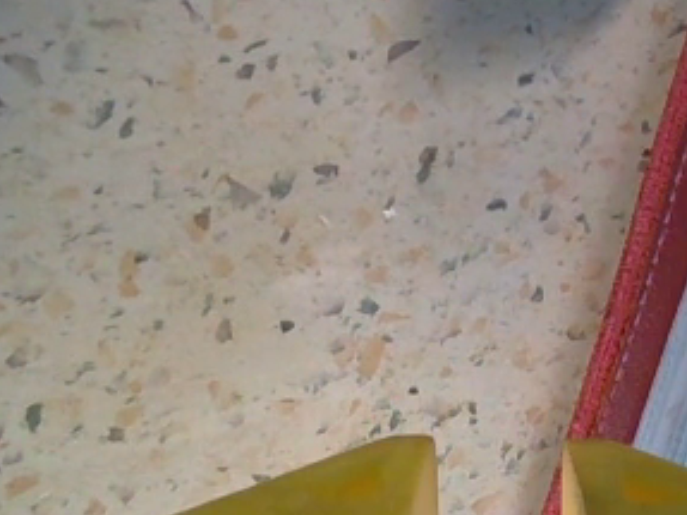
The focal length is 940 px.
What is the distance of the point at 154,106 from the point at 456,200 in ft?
0.123

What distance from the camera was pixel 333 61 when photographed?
0.091 meters

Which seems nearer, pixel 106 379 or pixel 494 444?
pixel 106 379

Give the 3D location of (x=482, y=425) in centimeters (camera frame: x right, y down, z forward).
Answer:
(1.9, 2.3, 12.9)

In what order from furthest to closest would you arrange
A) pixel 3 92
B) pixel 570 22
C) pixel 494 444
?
pixel 494 444, pixel 570 22, pixel 3 92

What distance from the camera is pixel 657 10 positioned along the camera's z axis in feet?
0.354

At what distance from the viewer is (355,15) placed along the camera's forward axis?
0.090 meters

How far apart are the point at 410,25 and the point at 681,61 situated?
0.037 m

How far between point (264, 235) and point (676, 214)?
0.054m

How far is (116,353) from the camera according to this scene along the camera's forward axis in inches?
3.79

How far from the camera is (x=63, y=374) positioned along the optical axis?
95 mm

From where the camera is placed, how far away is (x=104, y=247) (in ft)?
0.296

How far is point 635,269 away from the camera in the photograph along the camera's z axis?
118 millimetres

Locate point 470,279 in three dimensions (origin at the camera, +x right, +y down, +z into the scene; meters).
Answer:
(0.016, 0.003, 0.115)

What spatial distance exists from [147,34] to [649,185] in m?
0.064

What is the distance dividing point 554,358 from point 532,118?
38mm

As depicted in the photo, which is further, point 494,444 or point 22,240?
point 494,444

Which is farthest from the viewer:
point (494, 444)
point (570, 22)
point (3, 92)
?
point (494, 444)

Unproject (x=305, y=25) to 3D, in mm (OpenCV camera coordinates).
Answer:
(-4, -22, 88)

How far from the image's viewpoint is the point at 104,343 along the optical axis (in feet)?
0.313

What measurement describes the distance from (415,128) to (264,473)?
44 mm

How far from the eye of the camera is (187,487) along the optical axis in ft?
0.358
